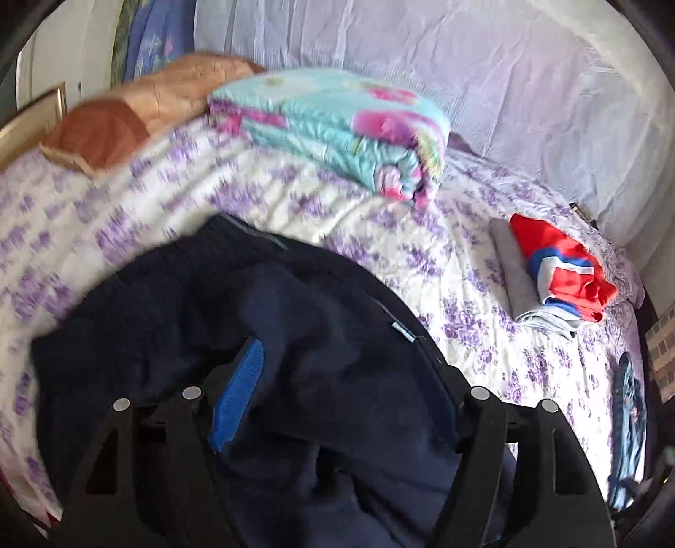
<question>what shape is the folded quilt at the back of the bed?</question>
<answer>roughly rectangular, with rounded edges</answer>
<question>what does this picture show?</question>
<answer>it shows a dark garment laid out on a floral bed in front of a pair of black grippers, with folded bedding and clothes around it.</answer>
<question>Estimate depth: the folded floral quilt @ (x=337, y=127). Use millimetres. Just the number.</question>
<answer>348</answer>
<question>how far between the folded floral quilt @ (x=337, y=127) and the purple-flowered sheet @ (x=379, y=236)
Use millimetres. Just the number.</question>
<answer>188</answer>
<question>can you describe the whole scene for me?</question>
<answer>a dark navy garment is spread out on a bed with a purple-flowered sheet, with two black gripper jaws at the bottom of the view. behind it are a folded teal floral quilt and a brownish-orange pillow. a small stack of folded clothes, with a red, white and blue one on top, sits to the right.</answer>
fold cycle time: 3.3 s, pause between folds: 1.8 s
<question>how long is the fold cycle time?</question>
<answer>the fold cycle time is 3.3 s.</answer>
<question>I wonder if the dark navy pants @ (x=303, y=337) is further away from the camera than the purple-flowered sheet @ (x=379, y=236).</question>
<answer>no</answer>
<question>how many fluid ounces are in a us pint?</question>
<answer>16 fluid ounces</answer>
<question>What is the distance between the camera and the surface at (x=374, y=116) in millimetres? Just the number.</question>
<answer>330</answer>
